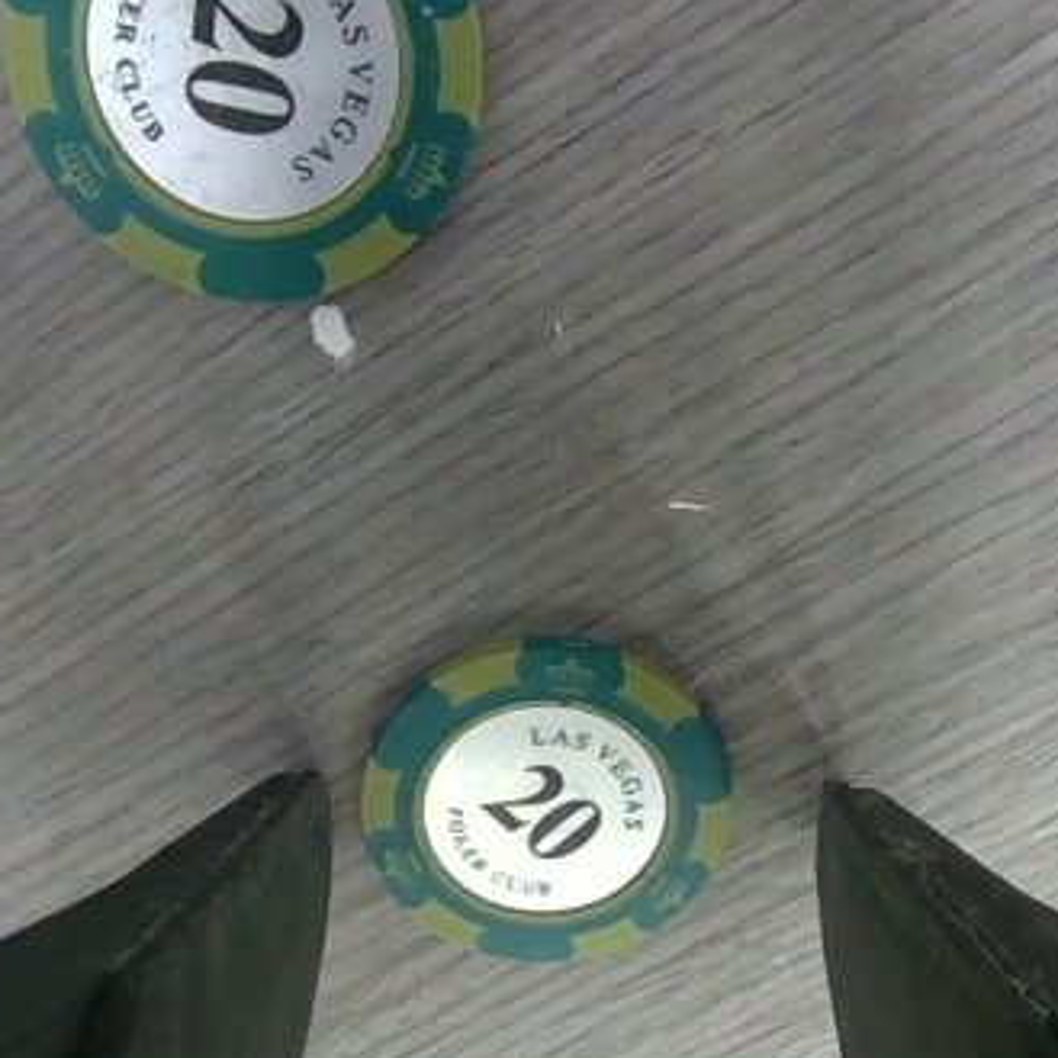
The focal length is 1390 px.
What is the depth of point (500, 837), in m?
0.15
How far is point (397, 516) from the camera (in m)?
0.14
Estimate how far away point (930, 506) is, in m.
0.14
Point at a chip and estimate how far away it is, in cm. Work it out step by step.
Position in the image: (246, 62)
Edge pixels: (11, 85), (480, 85)
Apparent span = 480 - 11 = 469 px
Physical span: about 3.9 cm
Distance = focal length * physical span / apparent span = 1390 * 3.9 / 469 = 11.6 cm
